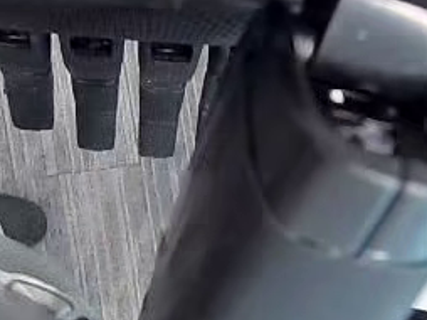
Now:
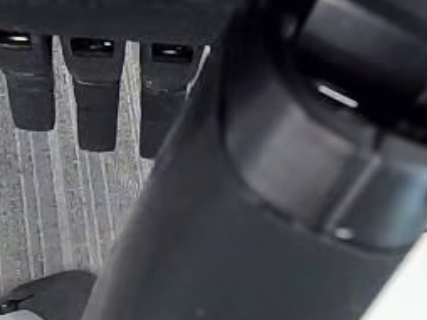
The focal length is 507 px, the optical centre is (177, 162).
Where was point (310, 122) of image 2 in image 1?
moved
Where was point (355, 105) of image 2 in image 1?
on the gripper
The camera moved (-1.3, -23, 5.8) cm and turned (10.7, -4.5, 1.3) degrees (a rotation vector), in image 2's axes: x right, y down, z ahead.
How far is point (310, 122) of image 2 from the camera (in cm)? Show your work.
In image 1: it moved, so can't triangulate
Depth by eye ≈ 4.9 cm
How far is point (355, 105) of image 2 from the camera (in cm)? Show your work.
In image 1: it moves with the camera, so can't triangulate
Depth by eye ≈ 5.7 cm
